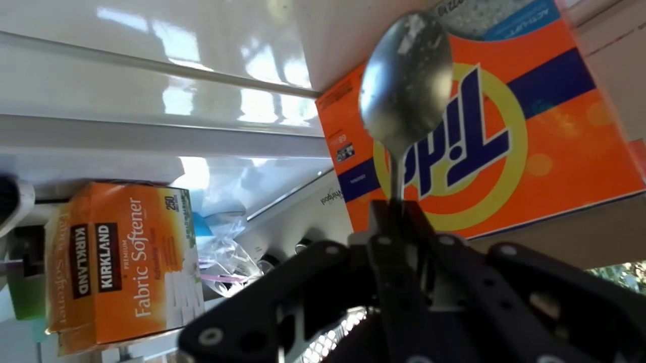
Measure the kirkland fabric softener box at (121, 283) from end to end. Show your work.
Physical span ≈ 18.5 cm
Opposite edges: (108, 182), (129, 340)
Span in pixels = √((129 - 108)² + (340 - 182)²) = 159 px
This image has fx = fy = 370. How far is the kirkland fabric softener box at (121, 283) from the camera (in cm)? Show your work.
Distance = focal length · physical span / span in pixels = 370 · 18.5 / 159 = 43.1 cm
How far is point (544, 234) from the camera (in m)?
0.244
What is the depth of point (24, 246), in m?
0.486
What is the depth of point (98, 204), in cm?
43.2
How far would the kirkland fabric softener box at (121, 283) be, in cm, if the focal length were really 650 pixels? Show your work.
Distance = focal length · physical span / span in pixels = 650 · 18.5 / 159 = 75.6 cm
